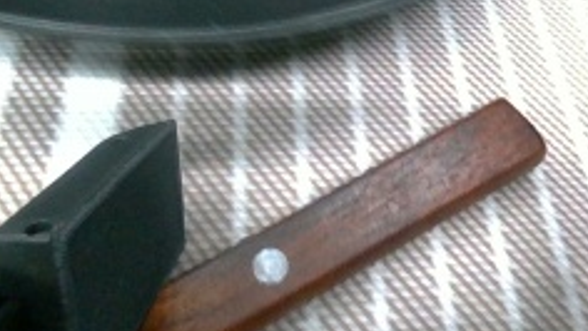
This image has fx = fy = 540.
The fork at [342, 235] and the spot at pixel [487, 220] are 33 millimeters apart.
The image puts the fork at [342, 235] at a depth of 97 millimeters.
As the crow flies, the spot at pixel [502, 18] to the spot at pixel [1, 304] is 121 millimeters.
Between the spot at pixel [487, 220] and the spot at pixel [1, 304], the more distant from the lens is the spot at pixel [487, 220].
